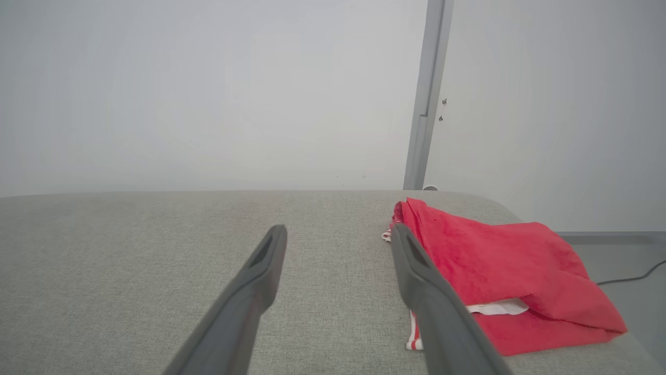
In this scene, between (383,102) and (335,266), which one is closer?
(335,266)

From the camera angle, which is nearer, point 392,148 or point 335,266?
point 335,266

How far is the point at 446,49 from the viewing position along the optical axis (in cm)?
53.3

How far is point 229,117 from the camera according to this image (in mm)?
577

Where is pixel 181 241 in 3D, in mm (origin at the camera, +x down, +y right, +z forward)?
(70, -196, 328)

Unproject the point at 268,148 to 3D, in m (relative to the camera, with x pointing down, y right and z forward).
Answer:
(-0.095, -0.154, 0.614)

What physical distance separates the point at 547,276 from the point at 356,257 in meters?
0.187

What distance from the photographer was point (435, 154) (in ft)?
2.156

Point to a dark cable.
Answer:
[630,279]

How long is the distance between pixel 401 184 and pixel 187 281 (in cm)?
53.4

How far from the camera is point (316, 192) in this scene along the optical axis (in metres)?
0.459

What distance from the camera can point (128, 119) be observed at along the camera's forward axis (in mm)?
569

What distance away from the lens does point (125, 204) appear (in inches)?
16.76

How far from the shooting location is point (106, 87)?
53.2cm

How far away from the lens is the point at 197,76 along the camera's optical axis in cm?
53.0

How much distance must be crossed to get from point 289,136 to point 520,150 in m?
0.597

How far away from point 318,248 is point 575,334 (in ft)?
0.873

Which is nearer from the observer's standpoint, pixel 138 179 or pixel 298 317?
pixel 298 317
